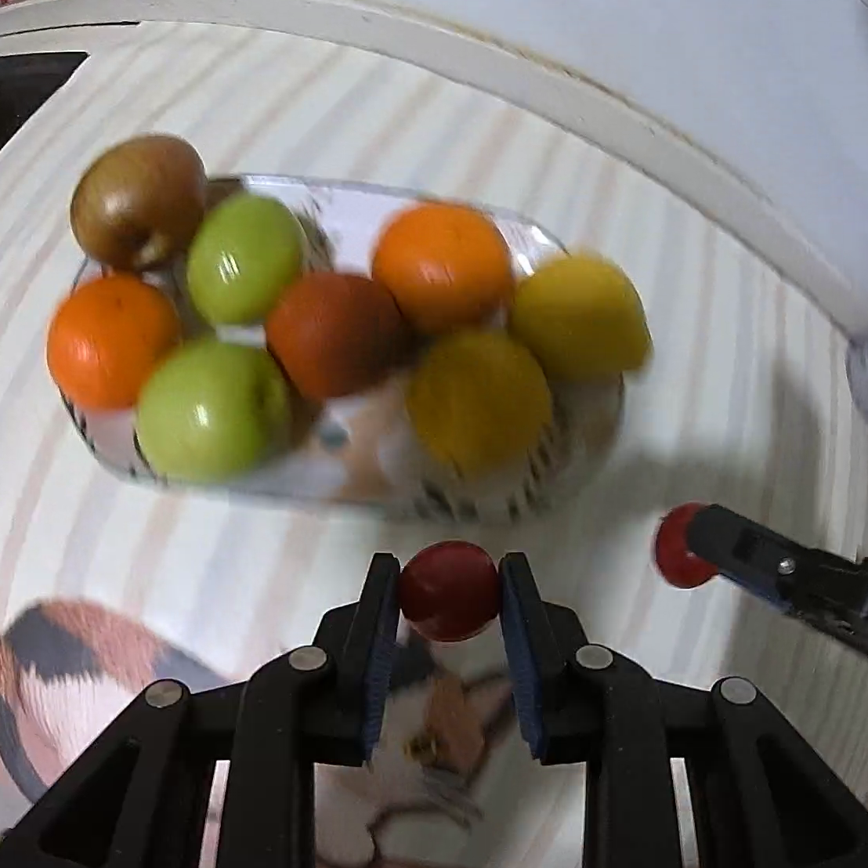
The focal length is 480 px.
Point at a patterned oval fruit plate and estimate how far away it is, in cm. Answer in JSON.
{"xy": [356, 447], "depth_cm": 21.2}
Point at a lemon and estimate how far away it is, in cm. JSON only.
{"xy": [579, 312], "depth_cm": 18.5}
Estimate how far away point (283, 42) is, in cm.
26.6
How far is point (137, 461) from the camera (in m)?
0.175
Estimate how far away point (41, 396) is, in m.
0.187
